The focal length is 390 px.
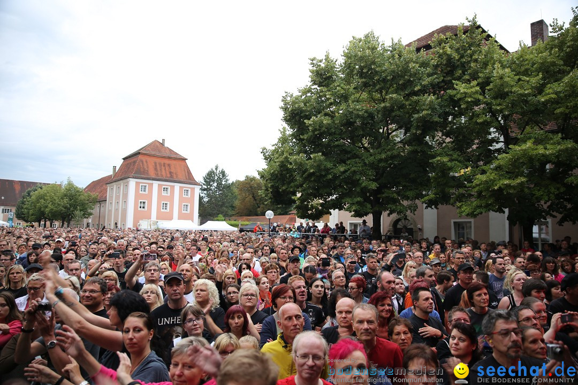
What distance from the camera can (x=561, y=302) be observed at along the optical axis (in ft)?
16.0

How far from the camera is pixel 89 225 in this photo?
77.1 meters

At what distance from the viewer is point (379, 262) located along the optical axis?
1061 centimetres

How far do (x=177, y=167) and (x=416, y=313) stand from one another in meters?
66.5

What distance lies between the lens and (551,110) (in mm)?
14914

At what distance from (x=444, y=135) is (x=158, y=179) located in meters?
52.6

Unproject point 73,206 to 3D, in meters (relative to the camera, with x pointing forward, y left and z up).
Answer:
(66.25, 36.80, -2.33)

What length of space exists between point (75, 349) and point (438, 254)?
35.3ft

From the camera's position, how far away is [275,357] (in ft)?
11.8

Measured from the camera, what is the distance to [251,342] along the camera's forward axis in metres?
3.82

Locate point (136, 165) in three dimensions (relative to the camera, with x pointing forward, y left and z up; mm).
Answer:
(62625, 24610, 4353)

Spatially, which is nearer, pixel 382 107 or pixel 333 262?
pixel 333 262

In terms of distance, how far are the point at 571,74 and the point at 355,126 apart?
908 centimetres

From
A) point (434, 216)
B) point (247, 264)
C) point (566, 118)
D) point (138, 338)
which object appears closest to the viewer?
point (138, 338)

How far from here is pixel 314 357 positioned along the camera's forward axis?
9.11ft

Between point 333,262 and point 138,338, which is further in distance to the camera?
point 333,262

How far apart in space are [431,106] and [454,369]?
54.3 ft

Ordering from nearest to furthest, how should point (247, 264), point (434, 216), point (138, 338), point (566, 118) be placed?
1. point (138, 338)
2. point (247, 264)
3. point (566, 118)
4. point (434, 216)

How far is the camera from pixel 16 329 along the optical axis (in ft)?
12.9

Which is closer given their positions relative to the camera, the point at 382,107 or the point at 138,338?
the point at 138,338

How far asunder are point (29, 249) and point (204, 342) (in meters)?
11.6

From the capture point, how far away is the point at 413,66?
18812 millimetres

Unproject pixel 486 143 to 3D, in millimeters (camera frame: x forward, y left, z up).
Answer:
(17938, -9098, 2259)
